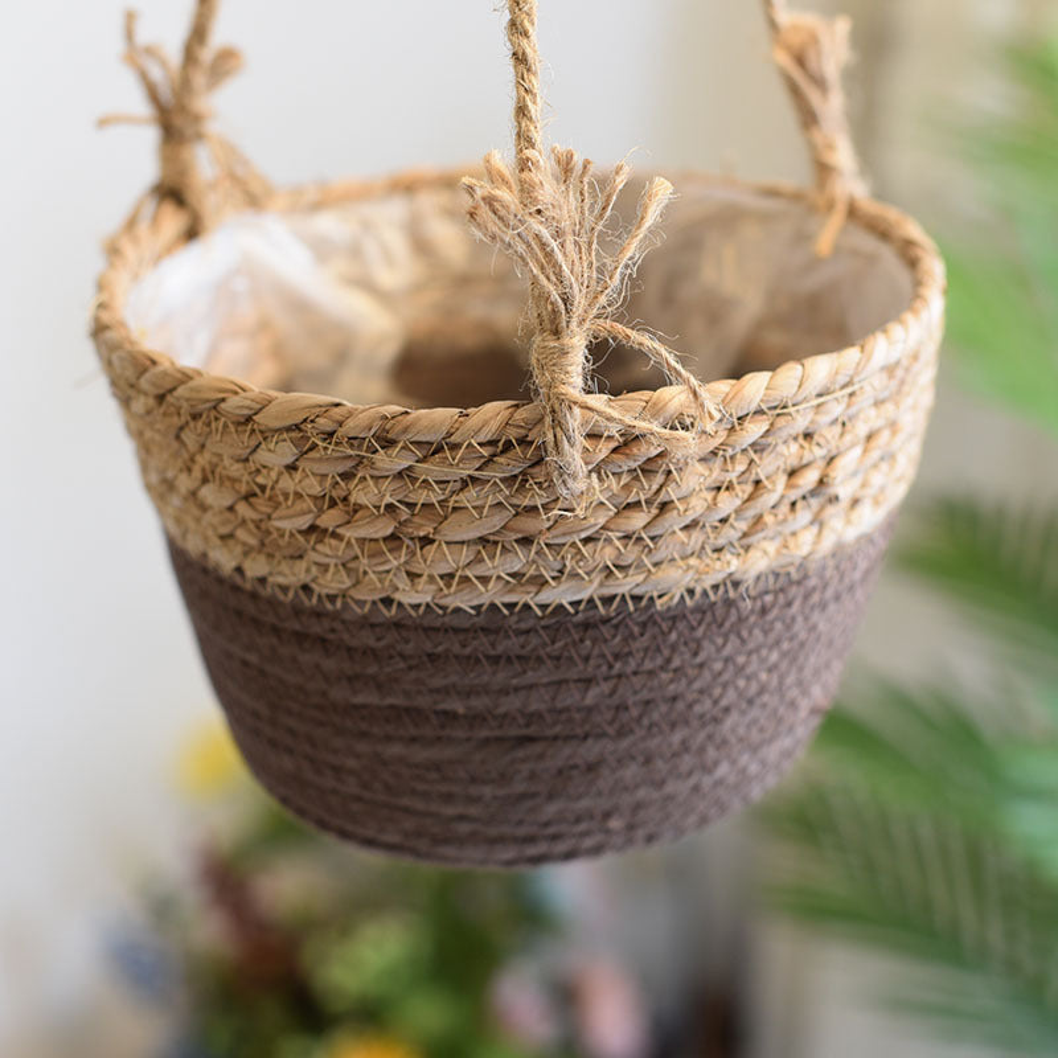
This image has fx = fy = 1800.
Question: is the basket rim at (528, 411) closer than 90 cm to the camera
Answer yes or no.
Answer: Yes

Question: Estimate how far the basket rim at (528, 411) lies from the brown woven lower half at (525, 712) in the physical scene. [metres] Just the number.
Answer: 0.084

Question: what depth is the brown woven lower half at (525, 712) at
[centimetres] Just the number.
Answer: 44.2

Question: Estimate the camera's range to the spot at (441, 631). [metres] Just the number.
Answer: 0.429

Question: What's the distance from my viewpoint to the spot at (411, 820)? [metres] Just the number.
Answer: 0.470

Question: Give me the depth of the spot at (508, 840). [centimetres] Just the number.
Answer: 47.0

